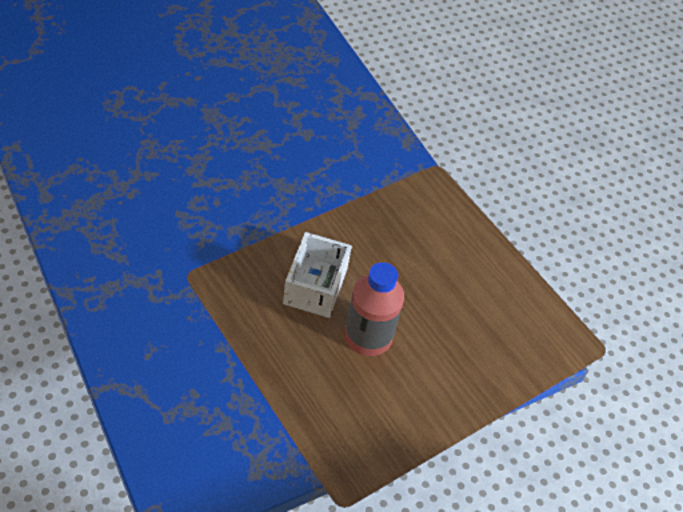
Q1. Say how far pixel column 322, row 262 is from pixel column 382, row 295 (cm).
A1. 15.9

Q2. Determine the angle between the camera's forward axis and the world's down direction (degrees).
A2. 38

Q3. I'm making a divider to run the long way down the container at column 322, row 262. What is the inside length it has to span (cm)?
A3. 6.6

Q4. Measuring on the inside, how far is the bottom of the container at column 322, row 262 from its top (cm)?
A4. 4.0

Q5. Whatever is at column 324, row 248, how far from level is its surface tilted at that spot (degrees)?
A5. 89

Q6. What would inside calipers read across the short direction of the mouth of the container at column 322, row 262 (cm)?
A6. 4.7

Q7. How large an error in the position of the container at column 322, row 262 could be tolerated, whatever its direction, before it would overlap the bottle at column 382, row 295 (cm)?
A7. 2.1

